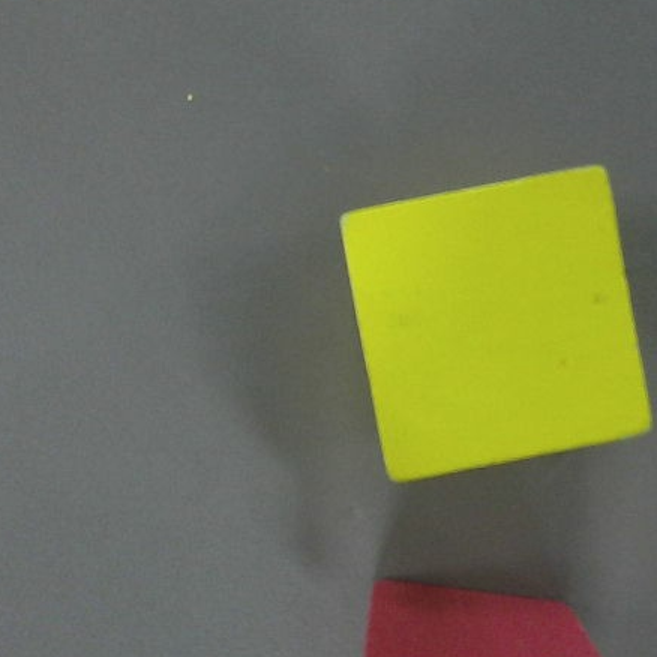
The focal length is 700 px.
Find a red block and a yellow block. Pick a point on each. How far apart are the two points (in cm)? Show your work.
Red block: pixel (440, 641), depth: about 14.5 cm
Yellow block: pixel (489, 288), depth: about 12.7 cm
Offset across the image: about 7.3 cm
Depth offset = 14.5 - 12.7 = 1.8 cm
Straight-line distance = sqrt(offset across the image^2 + depth offset^2) = sqrt(7.3^2 + 1.8^2) = 7.5 cm
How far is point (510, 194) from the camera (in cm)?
12.7
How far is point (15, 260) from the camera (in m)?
0.174
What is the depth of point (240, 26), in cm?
17.5
